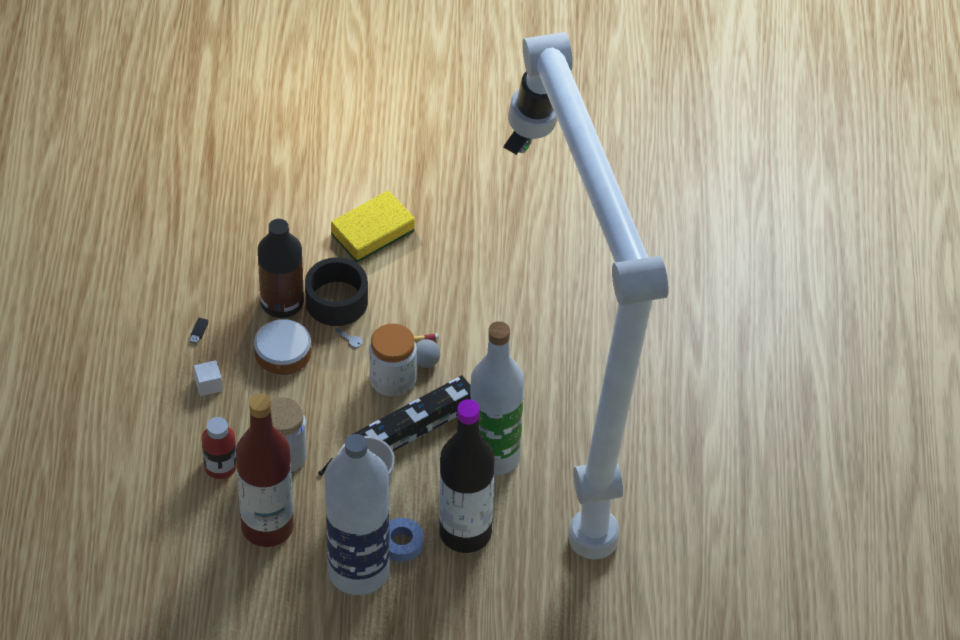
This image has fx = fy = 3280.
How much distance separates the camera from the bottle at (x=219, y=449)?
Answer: 15.5 ft
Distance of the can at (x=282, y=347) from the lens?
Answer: 16.0 ft
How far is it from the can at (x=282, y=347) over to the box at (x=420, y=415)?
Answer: 0.8 ft
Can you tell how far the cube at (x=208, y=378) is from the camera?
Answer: 15.9 ft
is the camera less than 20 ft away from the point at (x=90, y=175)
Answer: yes
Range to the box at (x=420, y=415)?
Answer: 15.8 ft
